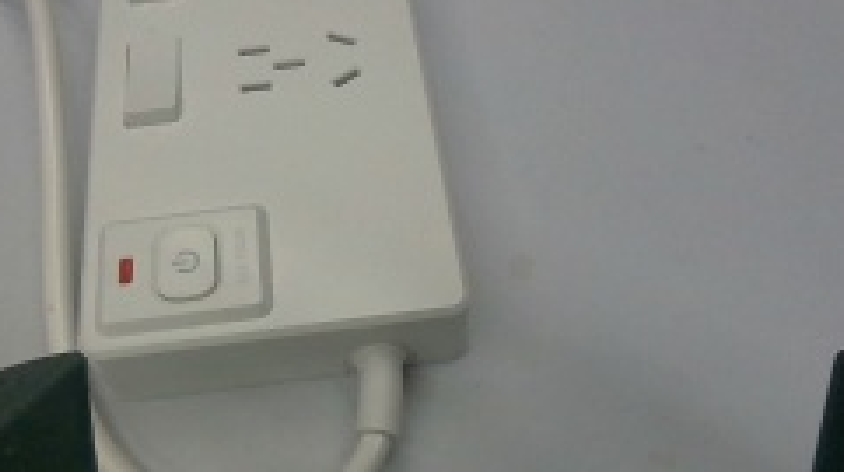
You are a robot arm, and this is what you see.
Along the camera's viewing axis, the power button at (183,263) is 7 inches out.
